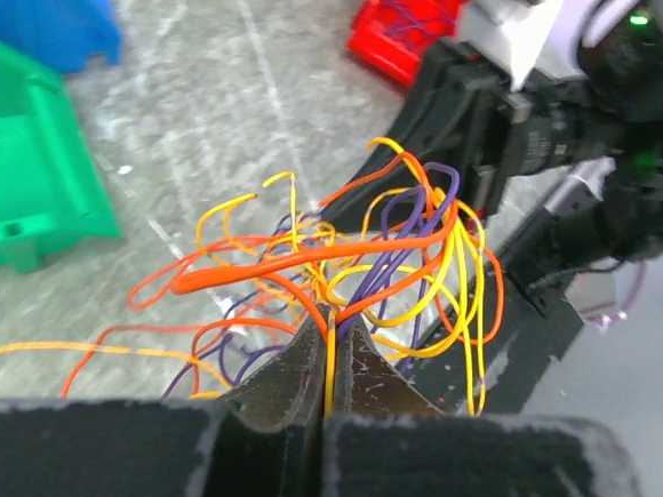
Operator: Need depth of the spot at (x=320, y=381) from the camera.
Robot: About 0.09 m from the camera.
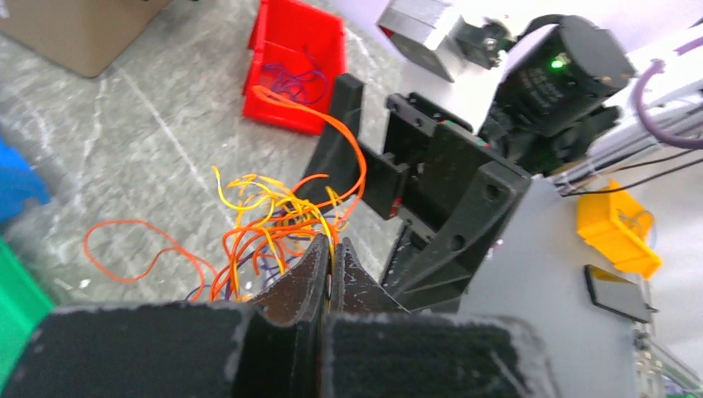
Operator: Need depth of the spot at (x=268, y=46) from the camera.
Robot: About 0.53 m from the camera.
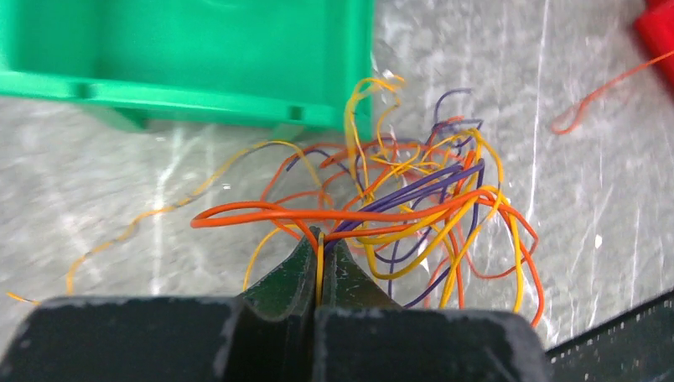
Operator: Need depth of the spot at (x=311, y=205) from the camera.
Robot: About 0.25 m from the camera.
